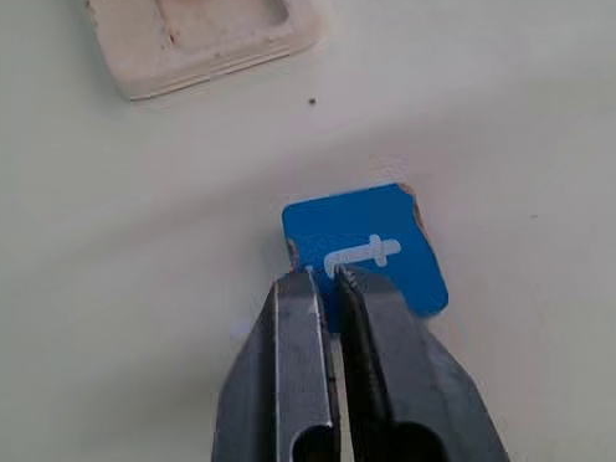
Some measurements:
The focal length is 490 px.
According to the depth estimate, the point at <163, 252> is 115mm from the camera.
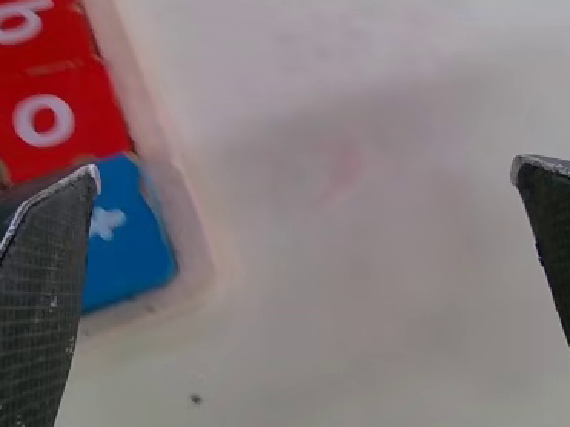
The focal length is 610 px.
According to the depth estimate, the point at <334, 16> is 183mm from the camera.
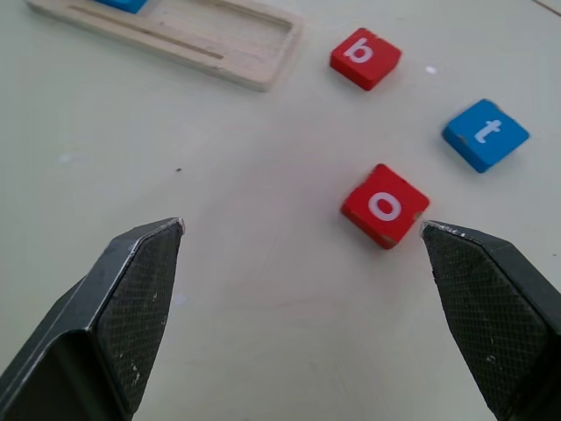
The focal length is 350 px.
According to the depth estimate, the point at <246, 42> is 211mm from the camera.
